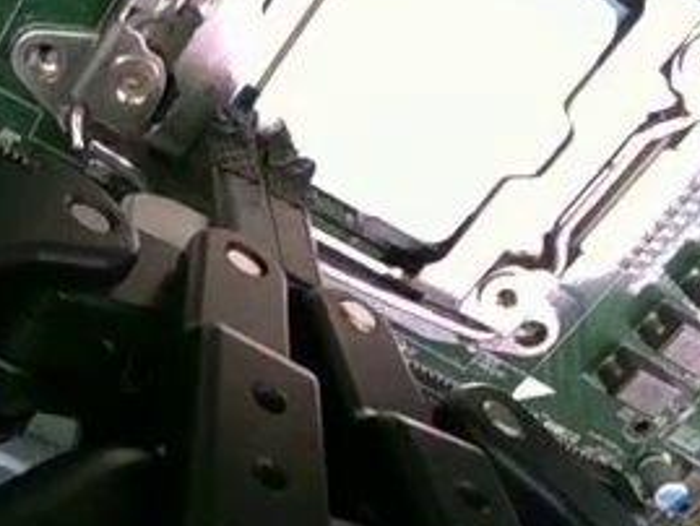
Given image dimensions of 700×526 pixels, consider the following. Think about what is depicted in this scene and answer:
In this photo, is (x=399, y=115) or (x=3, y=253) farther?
(x=399, y=115)

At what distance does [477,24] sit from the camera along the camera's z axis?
5.82 inches

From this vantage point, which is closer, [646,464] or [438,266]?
[438,266]

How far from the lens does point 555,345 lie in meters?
0.188

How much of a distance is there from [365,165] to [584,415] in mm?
71

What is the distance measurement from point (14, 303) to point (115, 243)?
0.043ft

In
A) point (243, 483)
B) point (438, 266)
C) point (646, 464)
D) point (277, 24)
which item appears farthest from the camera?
point (646, 464)

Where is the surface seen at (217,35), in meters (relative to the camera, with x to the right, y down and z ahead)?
(-0.018, -0.032, 0.143)

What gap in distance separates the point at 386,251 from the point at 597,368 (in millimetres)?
48

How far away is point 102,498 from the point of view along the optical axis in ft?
0.264

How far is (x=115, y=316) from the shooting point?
105 mm

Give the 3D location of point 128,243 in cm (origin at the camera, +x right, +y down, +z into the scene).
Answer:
(-2.4, -0.2, 10.9)

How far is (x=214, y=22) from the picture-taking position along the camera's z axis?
142 mm

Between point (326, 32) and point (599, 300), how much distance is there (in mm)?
71

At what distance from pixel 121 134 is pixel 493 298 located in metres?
0.066

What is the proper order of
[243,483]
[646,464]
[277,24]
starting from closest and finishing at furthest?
[243,483] < [277,24] < [646,464]

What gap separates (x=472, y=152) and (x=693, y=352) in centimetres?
5.6

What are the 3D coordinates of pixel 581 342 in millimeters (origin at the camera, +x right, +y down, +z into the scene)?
(39, 14, 188)

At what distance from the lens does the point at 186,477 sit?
0.078 m

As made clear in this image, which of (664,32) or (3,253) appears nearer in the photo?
(3,253)

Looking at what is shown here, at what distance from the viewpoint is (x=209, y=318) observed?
3.97 inches

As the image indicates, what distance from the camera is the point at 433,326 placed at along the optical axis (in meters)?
0.179

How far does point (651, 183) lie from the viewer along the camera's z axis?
6.78 inches
